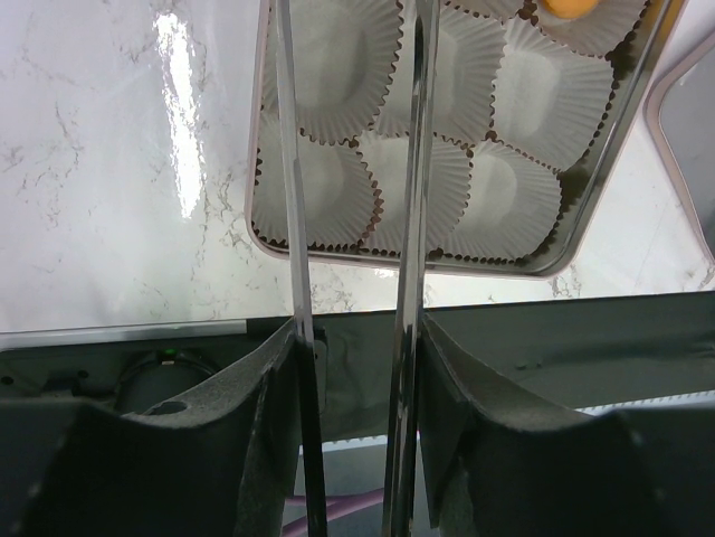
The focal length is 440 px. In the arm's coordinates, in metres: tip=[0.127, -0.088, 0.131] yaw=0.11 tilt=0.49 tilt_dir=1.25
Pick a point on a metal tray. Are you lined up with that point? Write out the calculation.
Metal tray: pixel (634, 58)
Going straight down, the gripper lands at: (322, 231)
Offset right in the image ≈ 0.161 m
Offset up in the image ≈ 0.083 m
Image right, in the arm's axes = (cos(yaw), sin(yaw)) = (cos(0.11), sin(0.11)) = (0.994, 0.110)
Image up, in the arm's axes = (-sin(yaw), cos(yaw)) = (-0.110, 0.994)
Move = offset right × image right + offset up × image up = 0.161 × (0.994, 0.110) + 0.083 × (-0.110, 0.994) = (0.151, 0.100) m
New position = tip + move = (0.127, -0.088) + (0.151, 0.100) = (0.278, 0.012) m
Length of the move = √(0.151² + 0.100²) = 0.181 m
Lined up (within 0.02 m)? 0.181 ≥ 0.02, so no
